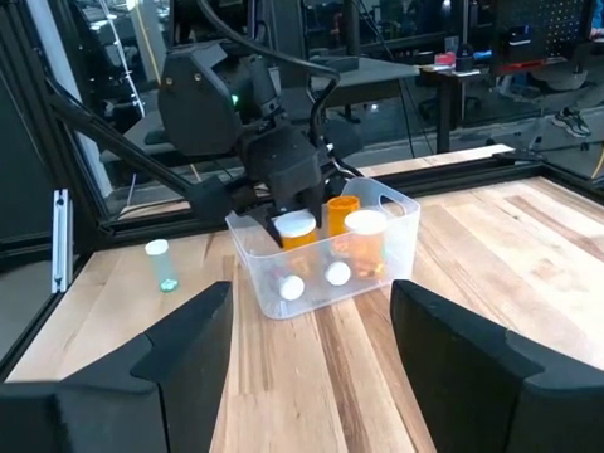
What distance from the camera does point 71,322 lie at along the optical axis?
1.504 ft

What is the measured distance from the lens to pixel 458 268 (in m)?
0.466

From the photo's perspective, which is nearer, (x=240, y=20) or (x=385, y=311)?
(x=240, y=20)

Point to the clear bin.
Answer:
[283,298]

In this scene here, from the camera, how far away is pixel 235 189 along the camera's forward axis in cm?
38.8

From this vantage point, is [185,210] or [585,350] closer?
[585,350]

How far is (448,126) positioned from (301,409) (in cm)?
260.8

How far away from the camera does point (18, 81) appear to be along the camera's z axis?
20.03 inches

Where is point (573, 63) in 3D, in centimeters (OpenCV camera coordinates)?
(141.8, -85.6, 220.0)

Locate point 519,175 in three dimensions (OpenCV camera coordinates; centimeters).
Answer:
(34.5, -8.2, 66.8)

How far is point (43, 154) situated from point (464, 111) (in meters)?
3.622

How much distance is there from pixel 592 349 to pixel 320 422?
230 millimetres

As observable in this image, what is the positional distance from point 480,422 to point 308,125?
0.346 meters

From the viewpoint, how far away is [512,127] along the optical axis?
3.497 metres

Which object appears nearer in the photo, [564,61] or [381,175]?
[381,175]

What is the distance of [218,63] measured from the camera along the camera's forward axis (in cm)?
28.5

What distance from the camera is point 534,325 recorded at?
0.374 metres

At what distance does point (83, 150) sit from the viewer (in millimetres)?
581
